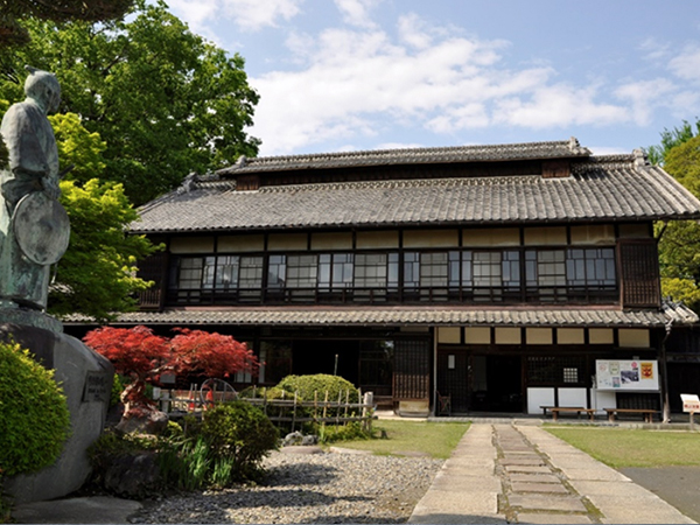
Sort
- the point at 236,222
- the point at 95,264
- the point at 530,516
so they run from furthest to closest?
the point at 236,222, the point at 95,264, the point at 530,516

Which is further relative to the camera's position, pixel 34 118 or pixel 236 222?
pixel 236 222

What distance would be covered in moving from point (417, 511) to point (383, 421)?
464 inches

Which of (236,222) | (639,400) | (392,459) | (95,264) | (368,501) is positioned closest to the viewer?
(368,501)

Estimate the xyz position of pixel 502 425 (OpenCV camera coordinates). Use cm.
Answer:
(407, 435, 1582)

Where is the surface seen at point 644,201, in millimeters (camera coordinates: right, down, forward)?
(9161, -1905, 18422)

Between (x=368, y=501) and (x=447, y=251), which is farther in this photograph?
(x=447, y=251)

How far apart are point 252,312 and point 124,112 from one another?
12.4 metres

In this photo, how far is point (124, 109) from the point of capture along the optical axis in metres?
26.4

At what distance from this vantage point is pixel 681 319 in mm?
16359

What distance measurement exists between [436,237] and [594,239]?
193 inches

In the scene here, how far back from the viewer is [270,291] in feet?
67.9

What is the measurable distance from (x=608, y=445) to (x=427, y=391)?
7.47 meters

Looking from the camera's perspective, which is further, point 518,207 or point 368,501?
point 518,207

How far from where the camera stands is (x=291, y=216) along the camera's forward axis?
2094cm

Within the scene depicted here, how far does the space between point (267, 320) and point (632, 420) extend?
11355mm

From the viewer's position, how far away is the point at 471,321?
17391 mm

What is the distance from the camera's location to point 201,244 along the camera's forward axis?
21641 mm

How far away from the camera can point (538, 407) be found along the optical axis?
18219 mm

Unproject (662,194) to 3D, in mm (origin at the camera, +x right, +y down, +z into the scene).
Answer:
(9920, -2169, 18828)

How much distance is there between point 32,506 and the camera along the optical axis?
5.41 m

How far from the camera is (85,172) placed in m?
14.6

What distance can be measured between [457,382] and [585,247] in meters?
5.83
